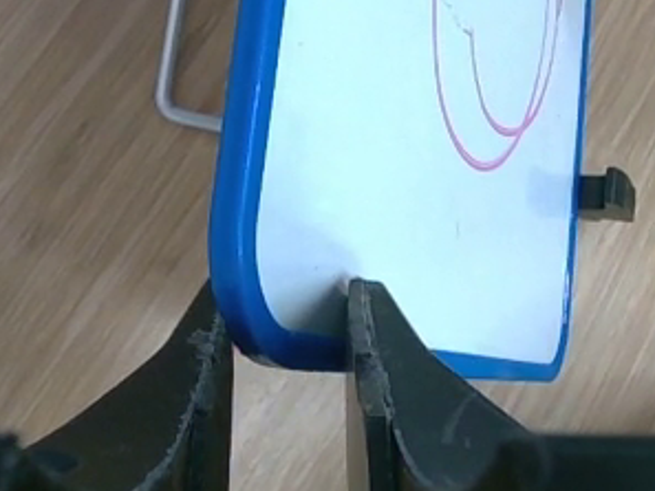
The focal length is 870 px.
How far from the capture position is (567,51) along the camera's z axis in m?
0.288

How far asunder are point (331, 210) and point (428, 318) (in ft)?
0.165

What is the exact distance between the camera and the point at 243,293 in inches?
4.77

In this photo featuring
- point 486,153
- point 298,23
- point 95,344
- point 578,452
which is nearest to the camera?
point 578,452

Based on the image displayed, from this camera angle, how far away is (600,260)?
0.331 m

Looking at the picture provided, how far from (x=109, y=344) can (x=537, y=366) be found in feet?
0.428

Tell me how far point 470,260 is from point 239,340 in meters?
0.095

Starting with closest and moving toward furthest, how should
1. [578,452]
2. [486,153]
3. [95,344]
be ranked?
[578,452] → [486,153] → [95,344]

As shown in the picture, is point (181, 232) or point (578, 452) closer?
point (578, 452)

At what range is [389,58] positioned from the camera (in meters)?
0.159

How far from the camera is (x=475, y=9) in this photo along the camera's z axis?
201 millimetres

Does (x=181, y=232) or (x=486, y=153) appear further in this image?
(x=181, y=232)

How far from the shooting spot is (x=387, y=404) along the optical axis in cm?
9.5

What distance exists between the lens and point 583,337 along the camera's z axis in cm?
32.6

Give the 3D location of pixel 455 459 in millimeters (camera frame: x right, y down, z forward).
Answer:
(11, 18, 76)

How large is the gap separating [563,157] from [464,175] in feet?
0.330

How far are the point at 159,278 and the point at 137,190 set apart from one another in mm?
29

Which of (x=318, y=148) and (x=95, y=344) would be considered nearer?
(x=318, y=148)

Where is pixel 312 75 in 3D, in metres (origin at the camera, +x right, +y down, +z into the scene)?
(-0.002, -0.027, 0.134)

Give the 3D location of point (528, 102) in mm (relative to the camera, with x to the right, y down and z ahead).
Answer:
(57, -41, 246)

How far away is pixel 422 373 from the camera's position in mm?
102

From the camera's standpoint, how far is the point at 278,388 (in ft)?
0.943
